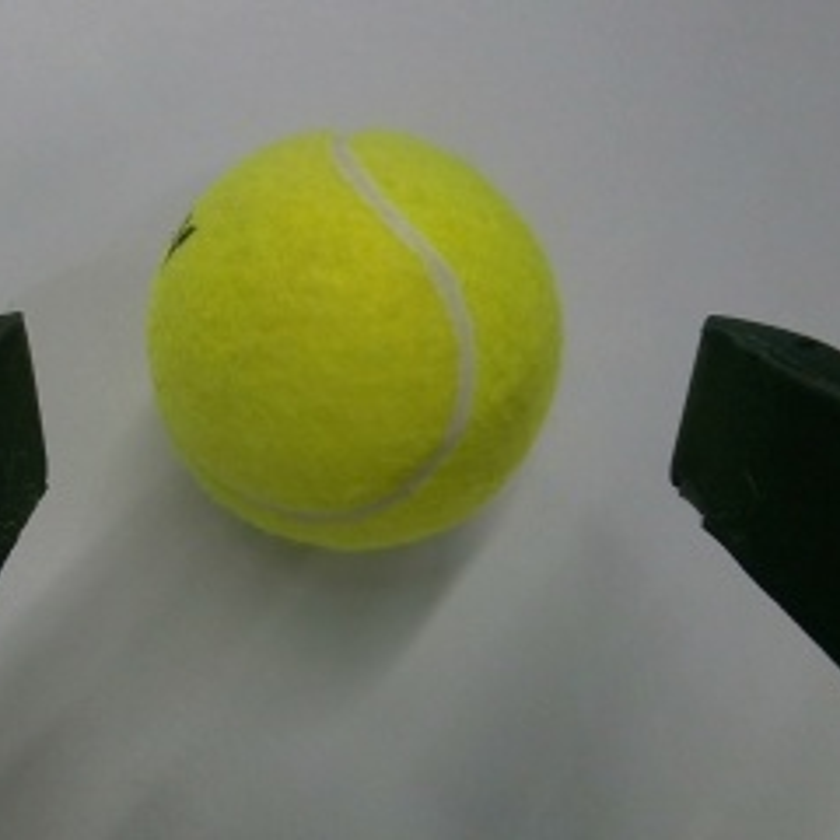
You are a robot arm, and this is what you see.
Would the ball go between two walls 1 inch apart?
No.

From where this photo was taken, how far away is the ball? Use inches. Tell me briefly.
The estimated depth of the ball from the camera is 4 inches.

